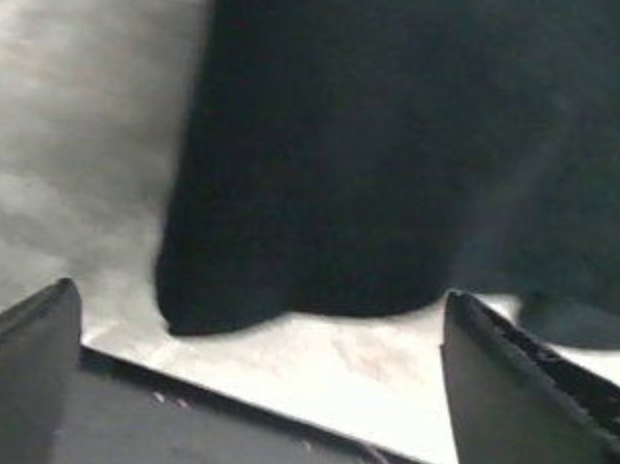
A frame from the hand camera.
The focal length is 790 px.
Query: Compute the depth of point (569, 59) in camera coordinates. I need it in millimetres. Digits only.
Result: 147
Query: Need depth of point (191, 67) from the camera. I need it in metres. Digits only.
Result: 0.134
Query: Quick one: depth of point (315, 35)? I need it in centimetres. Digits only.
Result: 13.3
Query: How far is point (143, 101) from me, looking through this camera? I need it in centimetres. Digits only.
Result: 13.6
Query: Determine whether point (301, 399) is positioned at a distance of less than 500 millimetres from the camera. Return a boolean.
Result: true
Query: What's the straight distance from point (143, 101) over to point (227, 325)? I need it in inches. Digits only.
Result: 2.3
